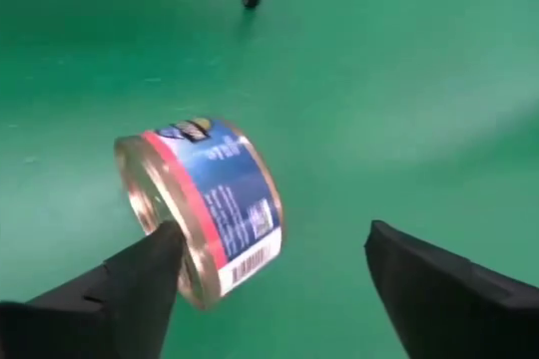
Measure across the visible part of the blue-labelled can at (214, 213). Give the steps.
True span ≈ 6.9 cm
Edges: (163, 128), (251, 275)
Apparent span = sqrt((251 - 163)^2 + (275 - 128)^2) = 171 px
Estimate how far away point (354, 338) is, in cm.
21.1
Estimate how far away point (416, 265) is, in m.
0.078
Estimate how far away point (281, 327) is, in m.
0.199
